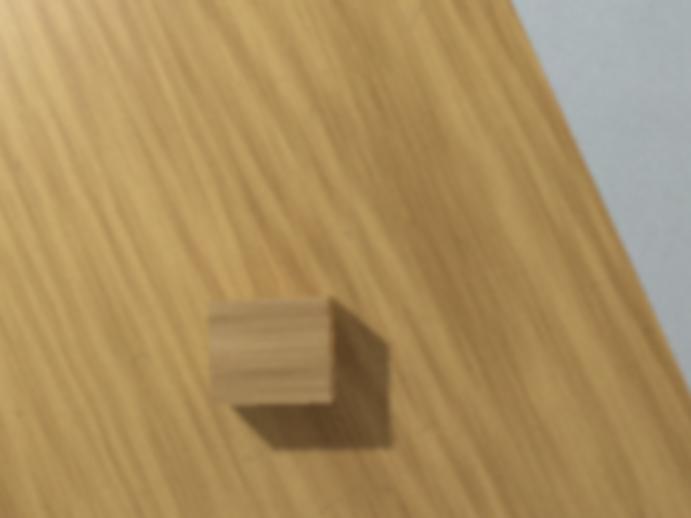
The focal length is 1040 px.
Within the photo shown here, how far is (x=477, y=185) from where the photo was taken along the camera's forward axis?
1.028 feet

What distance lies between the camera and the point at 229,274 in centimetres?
31.7

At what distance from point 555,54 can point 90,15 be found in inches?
5.61

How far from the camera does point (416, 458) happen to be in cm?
31.2

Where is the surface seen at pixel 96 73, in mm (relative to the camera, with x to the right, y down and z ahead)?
(-77, -57, 321)

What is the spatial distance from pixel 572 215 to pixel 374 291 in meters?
0.063

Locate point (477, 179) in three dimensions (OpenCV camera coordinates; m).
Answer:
(0.040, -0.024, 0.313)

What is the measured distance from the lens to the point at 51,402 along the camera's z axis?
31.9cm

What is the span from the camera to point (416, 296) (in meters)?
0.314

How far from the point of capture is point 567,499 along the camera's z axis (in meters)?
0.309

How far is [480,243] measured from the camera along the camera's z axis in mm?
313

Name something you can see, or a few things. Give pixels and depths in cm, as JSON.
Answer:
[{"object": "block", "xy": [271, 352], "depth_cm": 29.6}]

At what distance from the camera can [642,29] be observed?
31.2 centimetres
